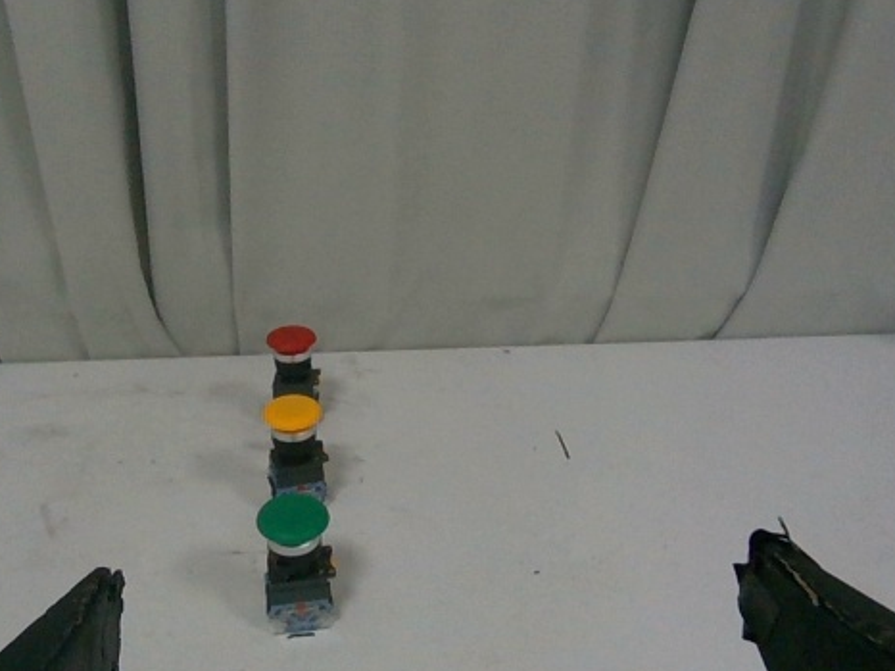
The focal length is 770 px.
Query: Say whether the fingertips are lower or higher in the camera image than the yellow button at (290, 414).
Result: The fingertips are lower in the camera image.
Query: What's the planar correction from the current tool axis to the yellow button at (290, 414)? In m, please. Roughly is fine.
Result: Move the gripper 0.04 meters to the left and 0.18 meters down.
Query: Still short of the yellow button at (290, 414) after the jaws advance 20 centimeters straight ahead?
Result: Yep.
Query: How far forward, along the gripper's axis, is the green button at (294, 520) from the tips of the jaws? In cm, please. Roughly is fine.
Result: The green button at (294, 520) is 23 centimeters ahead.
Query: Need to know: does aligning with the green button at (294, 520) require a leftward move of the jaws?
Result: Yep.
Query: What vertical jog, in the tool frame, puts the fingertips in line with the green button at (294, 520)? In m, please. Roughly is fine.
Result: The up/down offset of the green button at (294, 520) from the tool axis, in gripper coordinates, is 0.18 meters down.
